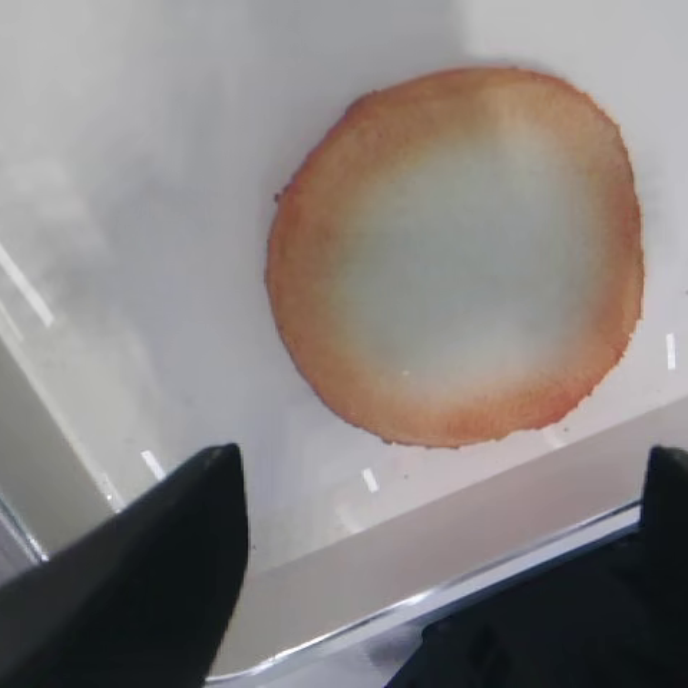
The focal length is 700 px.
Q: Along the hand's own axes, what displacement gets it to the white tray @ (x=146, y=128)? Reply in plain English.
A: Measured from the fingertips in gripper coordinates, the white tray @ (x=146, y=128) lies 0.062 m left, 0.052 m up and 0.052 m forward.
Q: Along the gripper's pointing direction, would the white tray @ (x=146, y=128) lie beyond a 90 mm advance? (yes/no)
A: No.
